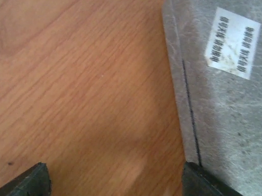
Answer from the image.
(1) Tell me the end-effector-frame translation to the barcode sticker near <232, 43>.
Solution: Right: 1.9 inches, up: 2.4 inches, forward: 0.5 inches
(2) How far must I translate sideways so my jaws align with the grey case near <225, 81>?
Solution: Right: 1.7 inches
(3) Vertical offset of the grey case near <225, 81> w.r.t. gripper axis, gripper frame.
Solution: Up: 1.8 inches
